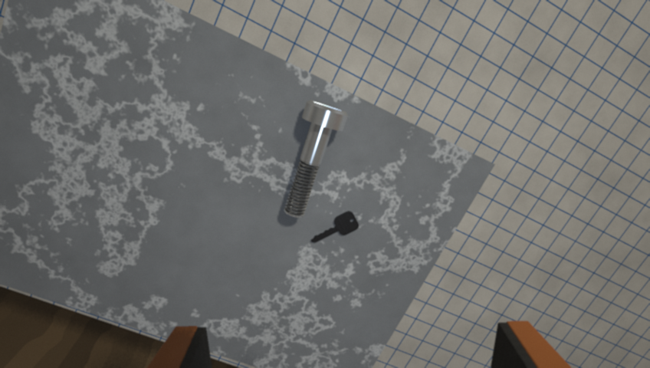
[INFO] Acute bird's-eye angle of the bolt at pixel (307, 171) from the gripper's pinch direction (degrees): 71
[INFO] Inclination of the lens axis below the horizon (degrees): 73
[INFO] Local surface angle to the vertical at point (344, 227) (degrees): 90
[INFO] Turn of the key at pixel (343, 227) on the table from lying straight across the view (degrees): 27
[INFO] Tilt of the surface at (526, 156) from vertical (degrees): 90
